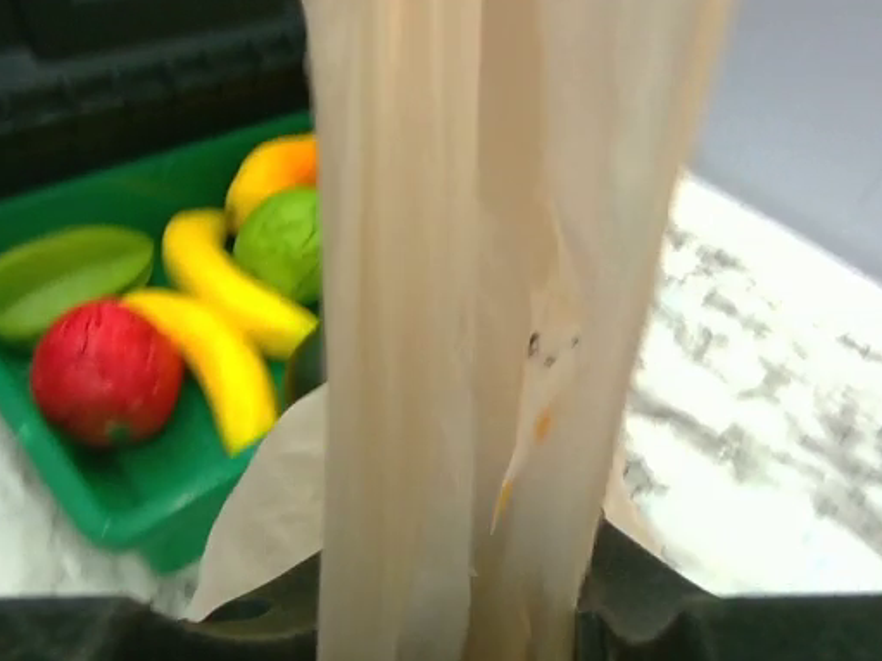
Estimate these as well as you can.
Between the green fruit at (x=277, y=247) and the green tray at (x=133, y=518), the object the gripper's fingertips would have to travel a shorter distance to reach is the green tray.
direction to move the red fruit at (x=107, y=371) to reach the green fruit at (x=277, y=247), left or right: right
The vertical direction in the picture that takes the red fruit at (x=107, y=371) to the green fruit at (x=277, y=247) is up.
